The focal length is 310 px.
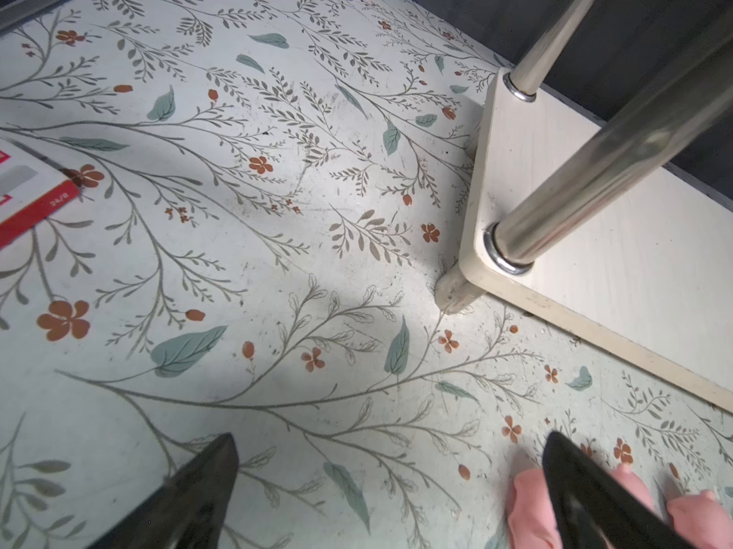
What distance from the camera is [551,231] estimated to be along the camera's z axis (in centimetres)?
13.1

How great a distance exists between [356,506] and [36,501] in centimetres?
12.1

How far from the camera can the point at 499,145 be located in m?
0.20

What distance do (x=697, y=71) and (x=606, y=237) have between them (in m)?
0.13

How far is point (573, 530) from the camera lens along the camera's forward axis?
7.7 centimetres

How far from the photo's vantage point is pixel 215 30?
257 mm

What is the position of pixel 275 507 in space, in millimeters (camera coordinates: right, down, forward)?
(-40, 96, 140)

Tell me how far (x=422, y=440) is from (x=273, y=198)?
16.4 centimetres

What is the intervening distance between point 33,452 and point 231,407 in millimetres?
67

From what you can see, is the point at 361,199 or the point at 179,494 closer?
the point at 179,494

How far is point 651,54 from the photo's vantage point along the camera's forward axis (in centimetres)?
38.6

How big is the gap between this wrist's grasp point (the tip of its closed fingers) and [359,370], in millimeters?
82

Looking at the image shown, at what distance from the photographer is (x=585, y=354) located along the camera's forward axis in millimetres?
229

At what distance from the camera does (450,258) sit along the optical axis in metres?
0.23

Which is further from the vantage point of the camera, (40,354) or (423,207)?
(423,207)

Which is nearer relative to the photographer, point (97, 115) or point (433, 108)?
point (97, 115)

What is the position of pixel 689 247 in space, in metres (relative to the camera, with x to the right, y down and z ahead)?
(0.249, -0.019, 0.218)

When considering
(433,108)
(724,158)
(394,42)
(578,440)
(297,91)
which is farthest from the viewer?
(724,158)

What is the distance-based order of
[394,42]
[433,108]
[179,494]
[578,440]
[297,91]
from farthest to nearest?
1. [394,42]
2. [433,108]
3. [297,91]
4. [578,440]
5. [179,494]

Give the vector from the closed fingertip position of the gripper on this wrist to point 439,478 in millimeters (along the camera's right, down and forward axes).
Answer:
(33, 51, 68)

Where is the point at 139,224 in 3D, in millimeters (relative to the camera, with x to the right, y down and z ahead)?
(-120, -25, 175)

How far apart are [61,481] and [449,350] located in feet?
0.61

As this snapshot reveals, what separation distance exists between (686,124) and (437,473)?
0.17 metres

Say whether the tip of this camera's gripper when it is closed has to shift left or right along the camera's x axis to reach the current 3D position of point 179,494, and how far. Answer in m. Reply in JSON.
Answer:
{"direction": "left", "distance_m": 0.049}

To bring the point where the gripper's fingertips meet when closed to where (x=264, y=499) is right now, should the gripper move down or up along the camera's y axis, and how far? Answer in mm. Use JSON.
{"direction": "down", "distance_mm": 42}

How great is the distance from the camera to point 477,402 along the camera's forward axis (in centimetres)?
18.7

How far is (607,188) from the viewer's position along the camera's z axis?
4.22 inches
